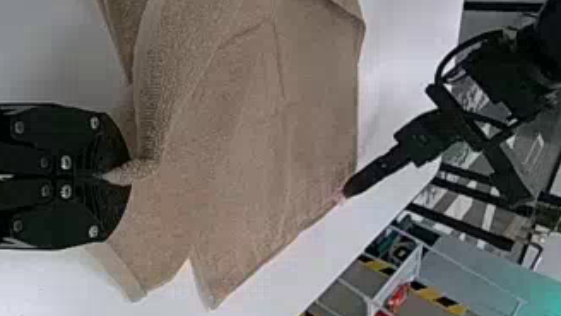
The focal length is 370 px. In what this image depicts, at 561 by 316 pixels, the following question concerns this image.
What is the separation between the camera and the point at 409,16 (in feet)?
2.027

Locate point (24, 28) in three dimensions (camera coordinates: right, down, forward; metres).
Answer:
(-0.174, -0.089, 0.243)

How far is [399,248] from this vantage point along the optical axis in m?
2.734

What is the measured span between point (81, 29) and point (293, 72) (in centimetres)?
24.1

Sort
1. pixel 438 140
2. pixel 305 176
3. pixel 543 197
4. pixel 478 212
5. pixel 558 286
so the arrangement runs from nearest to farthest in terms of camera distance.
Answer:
pixel 438 140
pixel 305 176
pixel 543 197
pixel 558 286
pixel 478 212

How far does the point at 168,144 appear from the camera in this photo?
1.137ft

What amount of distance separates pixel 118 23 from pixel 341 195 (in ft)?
1.431

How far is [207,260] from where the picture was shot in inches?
17.07

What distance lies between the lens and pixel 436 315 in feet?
7.377

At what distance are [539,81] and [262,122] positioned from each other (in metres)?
0.290

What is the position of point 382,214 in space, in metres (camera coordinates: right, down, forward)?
(0.209, 0.117, 0.779)

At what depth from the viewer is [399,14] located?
59.2cm

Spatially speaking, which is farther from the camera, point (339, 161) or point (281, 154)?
point (339, 161)

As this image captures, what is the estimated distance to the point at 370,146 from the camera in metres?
0.657

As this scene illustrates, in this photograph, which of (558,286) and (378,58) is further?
(558,286)

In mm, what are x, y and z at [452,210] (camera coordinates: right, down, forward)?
(2038, 636, 4531)

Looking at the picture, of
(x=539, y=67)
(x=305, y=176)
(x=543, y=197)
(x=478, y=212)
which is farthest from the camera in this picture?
(x=478, y=212)

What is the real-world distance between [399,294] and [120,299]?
2.046 meters

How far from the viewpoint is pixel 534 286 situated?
2362mm

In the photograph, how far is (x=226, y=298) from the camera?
489mm

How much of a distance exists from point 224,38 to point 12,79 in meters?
0.185

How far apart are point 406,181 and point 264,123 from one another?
19.32 inches

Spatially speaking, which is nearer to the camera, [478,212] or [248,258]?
[248,258]
